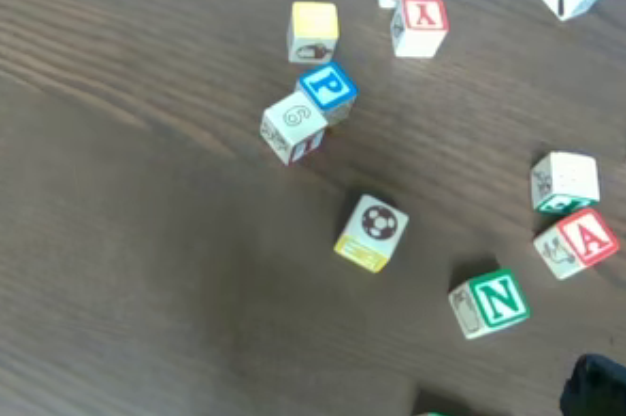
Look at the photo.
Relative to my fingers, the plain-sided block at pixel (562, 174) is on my right.
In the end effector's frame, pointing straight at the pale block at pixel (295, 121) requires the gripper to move down.
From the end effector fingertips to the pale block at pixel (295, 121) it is 29.5 centimetres.
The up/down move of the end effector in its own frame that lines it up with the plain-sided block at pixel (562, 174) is 9.5 centimetres down.
